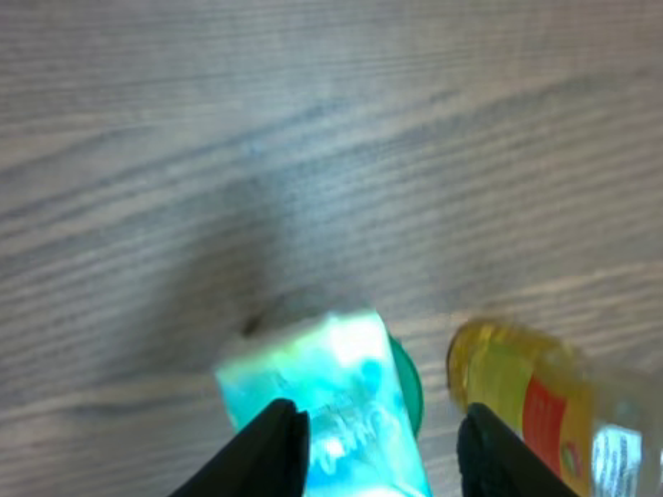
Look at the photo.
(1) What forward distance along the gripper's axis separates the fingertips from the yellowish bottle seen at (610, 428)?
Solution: Around 40 mm.
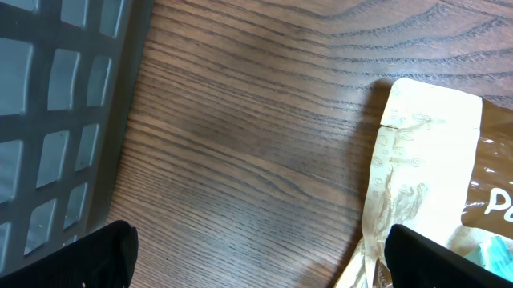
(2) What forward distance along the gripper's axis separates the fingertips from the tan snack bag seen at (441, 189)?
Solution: Around 30 mm.
